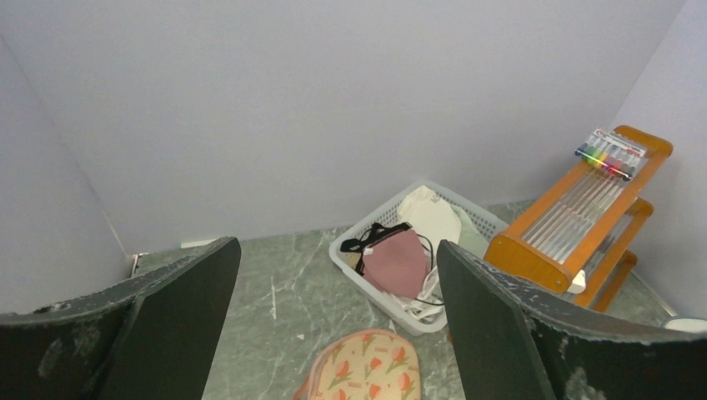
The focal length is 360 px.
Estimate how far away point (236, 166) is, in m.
0.735
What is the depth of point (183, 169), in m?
0.713
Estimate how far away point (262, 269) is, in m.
0.795
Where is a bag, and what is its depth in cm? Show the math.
Pixel: (367, 367)
Edge pixels: (313, 364), (418, 364)
Size in pixels = 418 - 313 = 105 px
Real size ~ 18.1 cm
Depth = focal length * real size / size in pixels = 360 * 18.1 / 105 = 62.1 cm
